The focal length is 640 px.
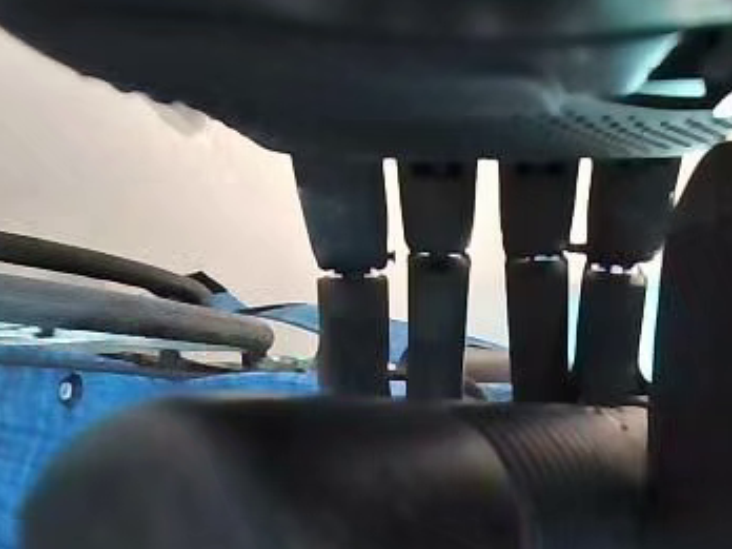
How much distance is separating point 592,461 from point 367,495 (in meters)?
0.034

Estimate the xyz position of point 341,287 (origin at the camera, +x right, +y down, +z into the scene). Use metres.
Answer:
(-0.005, 0.003, 0.141)

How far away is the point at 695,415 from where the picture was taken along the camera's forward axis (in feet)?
0.192

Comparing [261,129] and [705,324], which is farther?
[261,129]

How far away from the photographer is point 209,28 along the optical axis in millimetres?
57

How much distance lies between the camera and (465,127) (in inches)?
3.15

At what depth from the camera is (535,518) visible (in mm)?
58

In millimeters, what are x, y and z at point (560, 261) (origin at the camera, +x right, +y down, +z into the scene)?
(43, -3, 139)

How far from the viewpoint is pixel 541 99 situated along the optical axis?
0.215 ft

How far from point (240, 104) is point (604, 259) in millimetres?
86

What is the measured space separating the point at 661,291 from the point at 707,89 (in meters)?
0.021

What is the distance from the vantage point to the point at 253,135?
0.087 meters

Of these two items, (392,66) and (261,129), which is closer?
(392,66)

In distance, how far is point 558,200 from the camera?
0.432 ft

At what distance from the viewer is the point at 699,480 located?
0.057 m

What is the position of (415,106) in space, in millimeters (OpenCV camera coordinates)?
(5, -17, 68)

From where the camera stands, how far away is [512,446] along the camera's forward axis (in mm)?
62

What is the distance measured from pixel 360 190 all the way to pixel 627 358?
65 millimetres

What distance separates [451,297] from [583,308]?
29 mm
